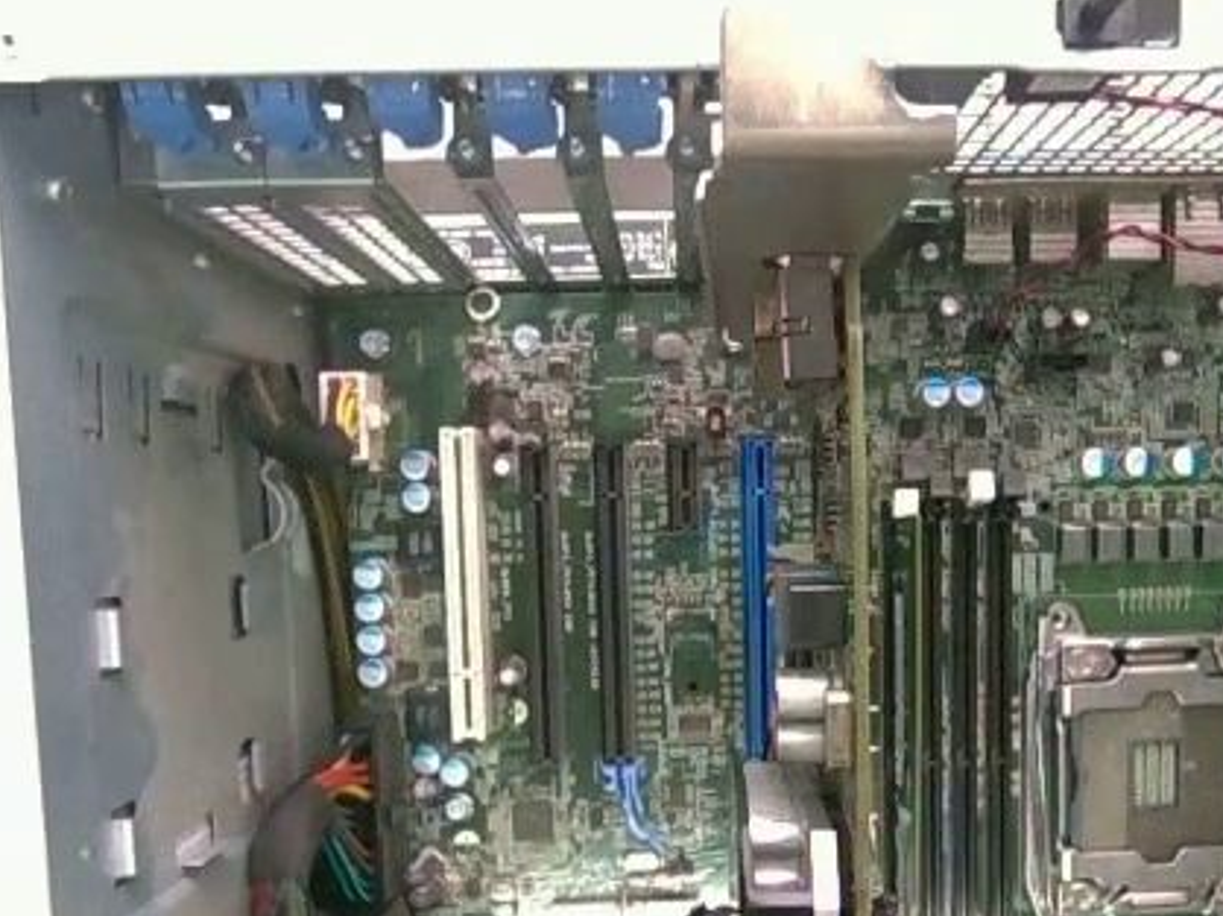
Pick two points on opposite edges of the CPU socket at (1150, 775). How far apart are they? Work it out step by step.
Real size ≈ 8.3 cm
Edges: (1149, 637), (1153, 915)
Size in the image = √((1153 - 1149)² + (915 - 637)²) = 278 px
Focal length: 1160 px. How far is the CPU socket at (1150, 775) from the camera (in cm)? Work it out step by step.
Distance = focal length × real size / size in the image = 1160 × 8.3 / 278 = 34.6 cm
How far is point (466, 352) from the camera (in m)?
0.32
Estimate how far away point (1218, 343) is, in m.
0.33
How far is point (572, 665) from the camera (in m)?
0.33
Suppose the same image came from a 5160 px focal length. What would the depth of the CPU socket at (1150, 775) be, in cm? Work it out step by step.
Distance = focal length × real size / size in the image = 5160 × 8.3 / 278 = 154.1 cm
